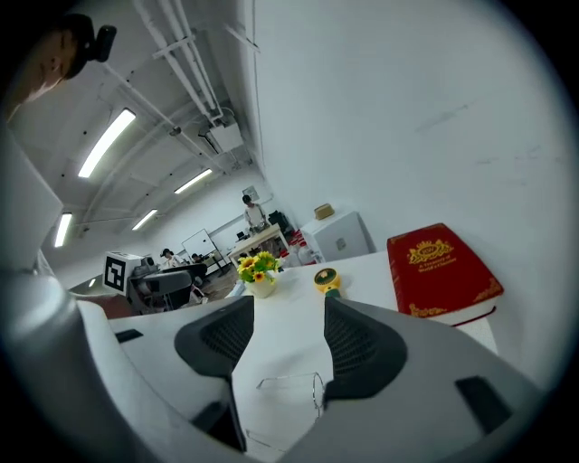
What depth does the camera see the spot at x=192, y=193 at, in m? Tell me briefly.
4.51 m, roughly.
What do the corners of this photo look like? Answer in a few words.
Dark and rounded off
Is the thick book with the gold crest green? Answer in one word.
No
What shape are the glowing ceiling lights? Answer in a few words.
Long, narrow strips
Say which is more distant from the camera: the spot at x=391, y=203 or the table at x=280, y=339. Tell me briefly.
The spot at x=391, y=203 is the farther one.
